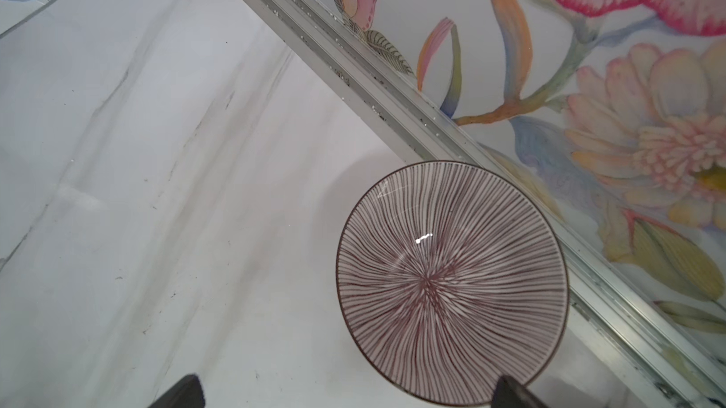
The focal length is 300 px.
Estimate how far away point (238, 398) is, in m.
0.19
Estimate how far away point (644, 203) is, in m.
0.19
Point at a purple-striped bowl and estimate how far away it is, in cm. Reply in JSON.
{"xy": [452, 284], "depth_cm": 18.7}
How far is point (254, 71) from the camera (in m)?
0.26
